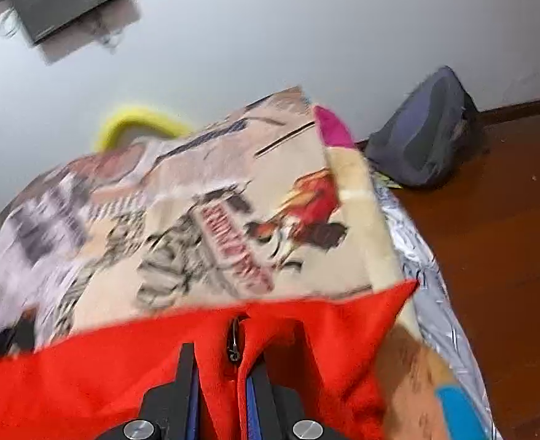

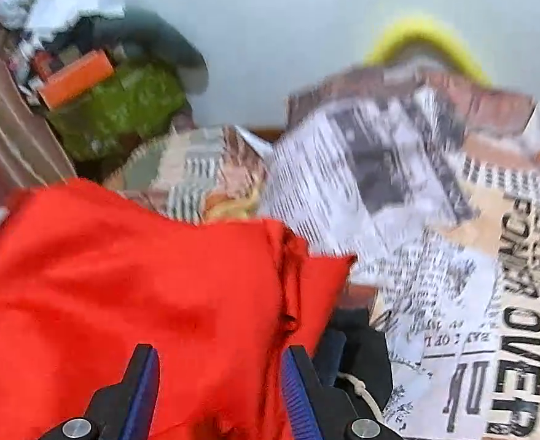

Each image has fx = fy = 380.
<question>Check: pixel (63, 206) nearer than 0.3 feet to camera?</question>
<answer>nope</answer>
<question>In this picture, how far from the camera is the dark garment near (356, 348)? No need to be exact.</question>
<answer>Close to 1 foot.</answer>
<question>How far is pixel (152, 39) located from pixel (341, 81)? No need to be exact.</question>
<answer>Around 3 feet, point to point.</answer>
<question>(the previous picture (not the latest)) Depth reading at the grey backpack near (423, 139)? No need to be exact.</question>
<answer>Maybe 4 feet.</answer>
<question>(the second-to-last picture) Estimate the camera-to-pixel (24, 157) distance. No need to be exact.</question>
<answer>5 feet from the camera.</answer>
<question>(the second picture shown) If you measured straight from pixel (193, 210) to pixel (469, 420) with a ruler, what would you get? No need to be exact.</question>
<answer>roughly 2 feet</answer>
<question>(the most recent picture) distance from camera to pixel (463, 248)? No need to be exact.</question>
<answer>1 foot or so.</answer>
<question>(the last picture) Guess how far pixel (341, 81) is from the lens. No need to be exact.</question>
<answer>Around 2 feet.</answer>
